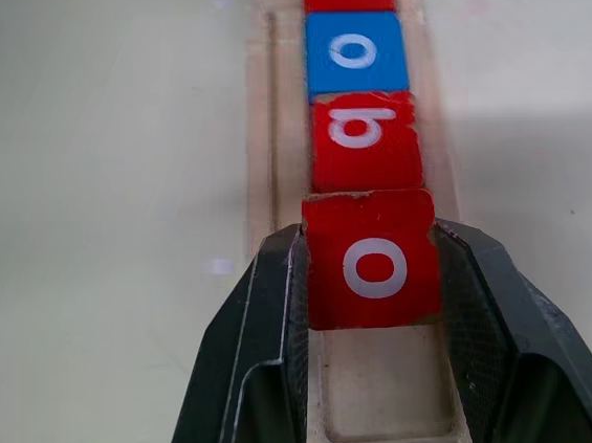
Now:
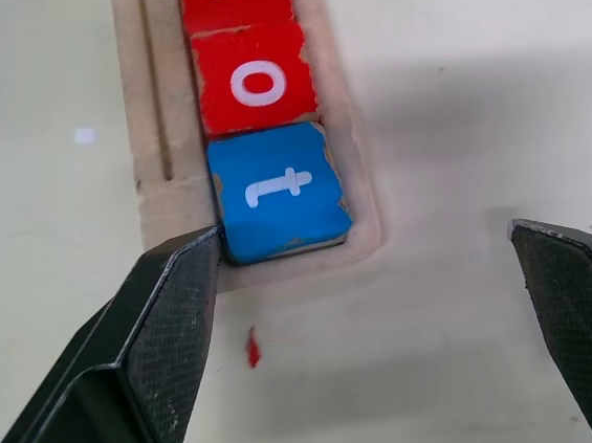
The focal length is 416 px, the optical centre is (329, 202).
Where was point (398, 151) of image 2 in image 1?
hidden
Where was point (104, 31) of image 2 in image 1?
[241, 156]
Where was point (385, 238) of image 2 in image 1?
hidden
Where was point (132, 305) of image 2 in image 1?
on the gripper
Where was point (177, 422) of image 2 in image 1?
on the gripper
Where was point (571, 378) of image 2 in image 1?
on the gripper
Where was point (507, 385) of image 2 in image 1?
out of view
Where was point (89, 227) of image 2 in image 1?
hidden
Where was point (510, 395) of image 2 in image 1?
out of view
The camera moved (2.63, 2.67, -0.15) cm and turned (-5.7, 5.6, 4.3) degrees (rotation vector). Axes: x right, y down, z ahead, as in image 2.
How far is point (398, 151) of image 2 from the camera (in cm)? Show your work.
Match in image 1: hidden, so can't triangulate
Depth by eye ~ 11.6 cm
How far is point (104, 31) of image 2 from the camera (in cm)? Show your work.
Match in image 1: (241, 156)
Lens distortion: small
Without the rotation = (241, 156) rotated by (5.7, -5.6, -4.3) degrees = (191, 120)
Parallax in y = 120 - 31 = 89 px
Pixels from centre = 120 - 202 = -82 px
Depth = (focal length * move down - pixels from centre * move ahead) / parallax = (416 * 2.67 - (-82) * (-0.15)) / 89 = (1110.72 - 12.3) / 89 = 1098.42 / 89 = 12.3 cm
